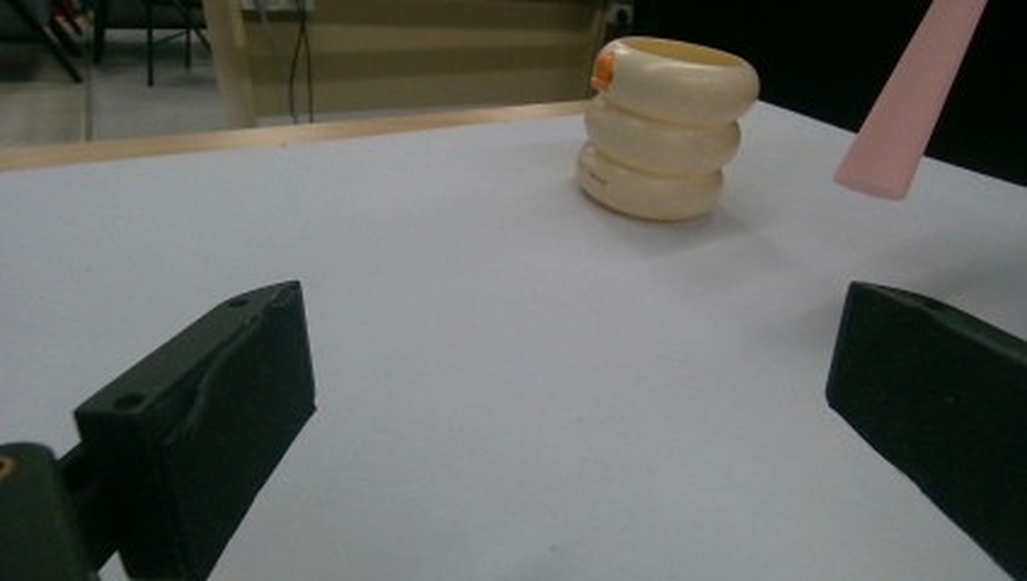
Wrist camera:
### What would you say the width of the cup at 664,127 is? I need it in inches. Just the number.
3.8

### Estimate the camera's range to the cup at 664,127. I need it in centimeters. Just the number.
31.5

